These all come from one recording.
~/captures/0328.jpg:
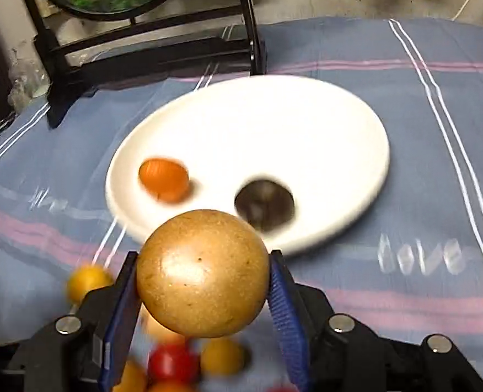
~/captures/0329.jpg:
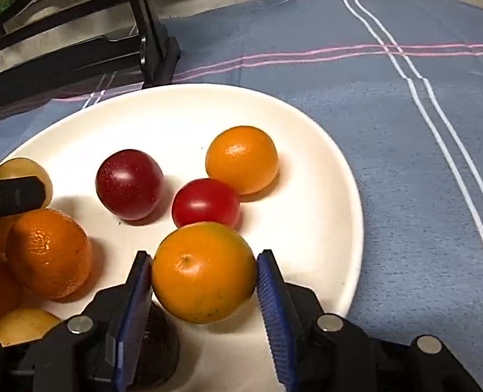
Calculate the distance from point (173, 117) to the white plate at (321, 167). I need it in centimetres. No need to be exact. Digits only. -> 12
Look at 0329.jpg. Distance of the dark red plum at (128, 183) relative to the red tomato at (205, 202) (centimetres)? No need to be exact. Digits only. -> 5
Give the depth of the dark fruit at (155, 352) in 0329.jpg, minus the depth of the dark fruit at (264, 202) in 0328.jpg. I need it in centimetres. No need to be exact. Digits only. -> -13
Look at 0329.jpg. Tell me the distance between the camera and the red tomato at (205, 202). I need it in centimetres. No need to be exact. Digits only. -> 16
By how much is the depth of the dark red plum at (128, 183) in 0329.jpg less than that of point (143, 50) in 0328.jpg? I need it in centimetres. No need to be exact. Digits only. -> 29
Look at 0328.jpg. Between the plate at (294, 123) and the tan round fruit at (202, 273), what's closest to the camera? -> tan round fruit
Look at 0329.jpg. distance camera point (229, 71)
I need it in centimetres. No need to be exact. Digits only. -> 29
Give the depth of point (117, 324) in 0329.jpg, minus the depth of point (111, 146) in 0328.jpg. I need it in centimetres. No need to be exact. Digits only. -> -30
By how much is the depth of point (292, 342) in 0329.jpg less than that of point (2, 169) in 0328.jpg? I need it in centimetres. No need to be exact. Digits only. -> 33
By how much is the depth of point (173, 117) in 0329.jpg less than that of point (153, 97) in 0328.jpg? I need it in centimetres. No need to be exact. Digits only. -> 22
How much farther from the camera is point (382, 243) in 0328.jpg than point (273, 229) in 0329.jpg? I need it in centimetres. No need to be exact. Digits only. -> 6
